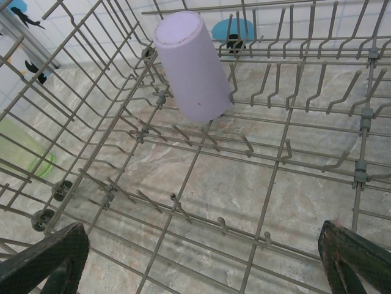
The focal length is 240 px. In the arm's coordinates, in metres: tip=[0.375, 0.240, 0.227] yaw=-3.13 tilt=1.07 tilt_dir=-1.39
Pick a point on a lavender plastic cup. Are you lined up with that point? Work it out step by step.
Lavender plastic cup: pixel (194, 66)
Where the gripper would land if lowered straight down: (259, 281)
Gap right in the image ≈ -0.031 m
Gap up in the image ≈ 0.207 m
Image right, in the arm's axes = (cos(yaw), sin(yaw)) = (cos(-3.13), sin(-3.13)) = (-1.000, -0.012)
Image up, in the arm's axes = (-sin(yaw), cos(yaw)) = (0.012, -1.000)
Move = gap right * image right + gap up * image up = -0.031 * (-1.000, -0.012) + 0.207 * (0.012, -1.000) = (0.033, -0.207) m
Target = tip + move = (0.375, 0.240) + (0.033, -0.207) = (0.408, 0.033) m
Distance to move = sqrt(0.033^2 + (-0.207)^2) = 0.210 m
Lined up (within 0.02 m)? 0.210 >= 0.02, so no
